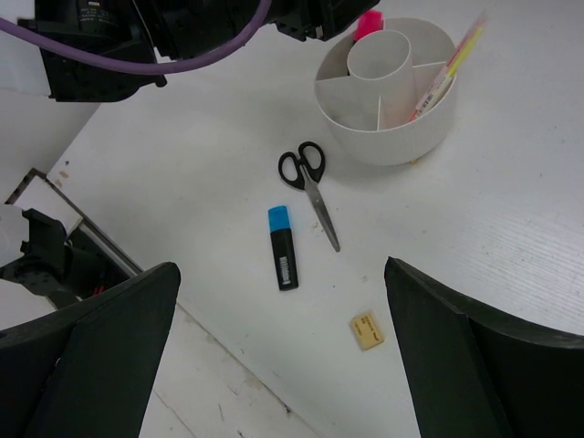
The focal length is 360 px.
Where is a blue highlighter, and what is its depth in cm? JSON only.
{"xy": [280, 232], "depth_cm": 44.0}
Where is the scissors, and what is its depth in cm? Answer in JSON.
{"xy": [308, 177], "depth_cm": 46.6}
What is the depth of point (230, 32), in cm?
28.1
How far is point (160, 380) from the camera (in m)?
0.447
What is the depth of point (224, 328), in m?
0.440
